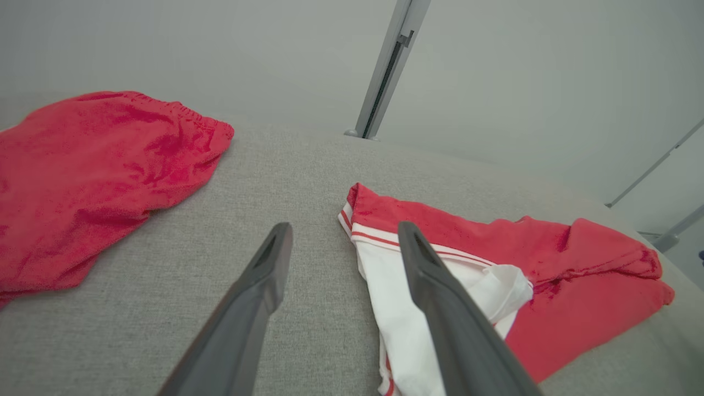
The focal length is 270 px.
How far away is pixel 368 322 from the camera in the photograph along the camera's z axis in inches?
7.55

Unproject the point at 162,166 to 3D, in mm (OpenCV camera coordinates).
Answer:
(-160, -37, 223)

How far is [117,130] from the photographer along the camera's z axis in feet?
0.730

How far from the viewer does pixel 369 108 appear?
706 millimetres

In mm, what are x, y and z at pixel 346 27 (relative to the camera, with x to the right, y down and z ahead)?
(-12, -396, 570)

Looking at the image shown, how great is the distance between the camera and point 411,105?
0.702 m

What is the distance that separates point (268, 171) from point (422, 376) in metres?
0.228

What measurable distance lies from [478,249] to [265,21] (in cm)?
59.4

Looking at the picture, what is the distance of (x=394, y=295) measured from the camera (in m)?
0.196

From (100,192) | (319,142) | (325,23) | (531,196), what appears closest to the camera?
(100,192)

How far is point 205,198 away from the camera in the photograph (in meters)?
0.228

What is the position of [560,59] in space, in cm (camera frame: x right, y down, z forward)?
(52.9, -38.5, 65.2)

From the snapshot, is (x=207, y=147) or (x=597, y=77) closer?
(x=207, y=147)

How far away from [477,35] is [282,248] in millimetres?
727

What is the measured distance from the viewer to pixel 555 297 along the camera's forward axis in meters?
0.244

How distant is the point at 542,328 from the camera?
220mm

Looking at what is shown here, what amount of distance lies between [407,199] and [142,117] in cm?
27.5

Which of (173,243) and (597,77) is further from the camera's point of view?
(597,77)

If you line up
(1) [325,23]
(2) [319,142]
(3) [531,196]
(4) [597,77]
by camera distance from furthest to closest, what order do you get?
1. (4) [597,77]
2. (1) [325,23]
3. (3) [531,196]
4. (2) [319,142]

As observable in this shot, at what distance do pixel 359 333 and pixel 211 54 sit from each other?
64.6cm

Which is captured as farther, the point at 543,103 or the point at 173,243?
the point at 543,103

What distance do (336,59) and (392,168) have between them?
390mm

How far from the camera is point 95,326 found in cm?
14.1
